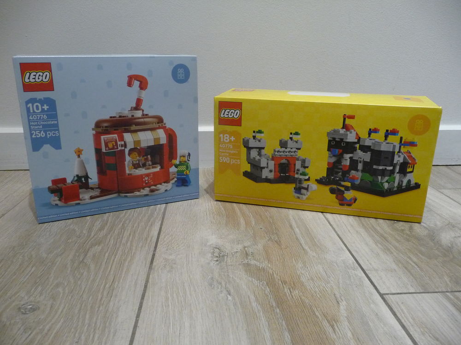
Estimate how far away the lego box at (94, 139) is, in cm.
48.3
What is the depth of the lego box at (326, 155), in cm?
50.3
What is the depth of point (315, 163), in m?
0.459
